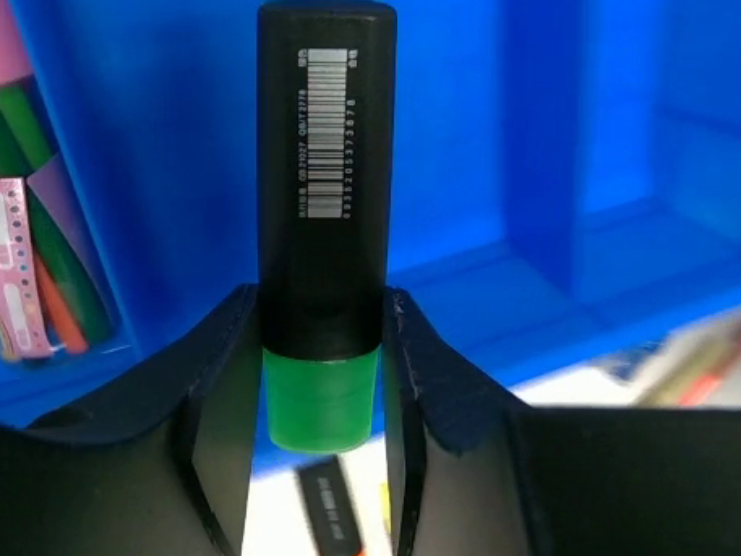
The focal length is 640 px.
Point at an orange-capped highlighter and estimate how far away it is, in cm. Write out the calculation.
Pixel: (323, 487)
Edges: (311, 535), (355, 523)
Span in pixels = sqrt((355 - 311)**2 + (535 - 523)**2) = 46 px
True span ~ 2.5 cm
Distance from the camera = focal length * true span / span in pixels = 640 * 2.5 / 46 = 34.8 cm
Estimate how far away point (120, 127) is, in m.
0.22
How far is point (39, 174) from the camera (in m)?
0.18
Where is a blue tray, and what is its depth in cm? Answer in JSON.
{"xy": [626, 8], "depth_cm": 26.6}
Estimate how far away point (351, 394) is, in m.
0.14
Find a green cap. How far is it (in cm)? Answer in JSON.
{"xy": [320, 401], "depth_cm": 14.3}
